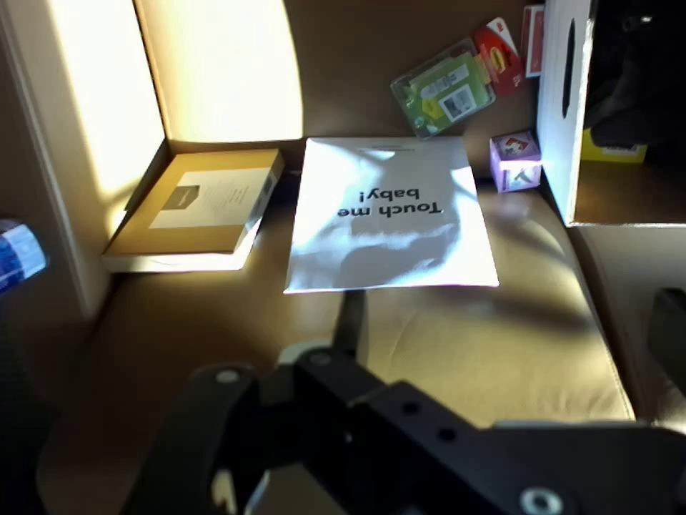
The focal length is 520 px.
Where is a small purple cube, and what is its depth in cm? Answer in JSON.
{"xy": [514, 147], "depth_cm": 77.9}
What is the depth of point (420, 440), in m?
0.084
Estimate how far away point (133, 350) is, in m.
0.565
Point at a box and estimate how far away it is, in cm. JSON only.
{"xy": [187, 233], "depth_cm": 64.1}
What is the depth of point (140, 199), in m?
0.701
